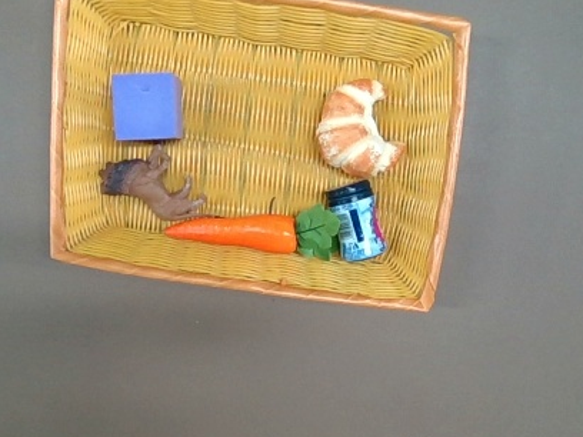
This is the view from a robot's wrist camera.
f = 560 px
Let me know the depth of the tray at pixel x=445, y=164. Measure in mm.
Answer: The camera sees the tray at pixel x=445, y=164 at a depth of 550 millimeters.
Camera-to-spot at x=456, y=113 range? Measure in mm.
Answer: Relative to the camera, the spot at x=456, y=113 sits at a depth of 540 millimeters.
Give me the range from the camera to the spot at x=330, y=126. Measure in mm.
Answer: The estimated depth of the spot at x=330, y=126 from the camera is 559 millimeters.
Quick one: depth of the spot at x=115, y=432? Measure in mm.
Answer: The distance between the camera and the spot at x=115, y=432 comes out to 624 millimeters.
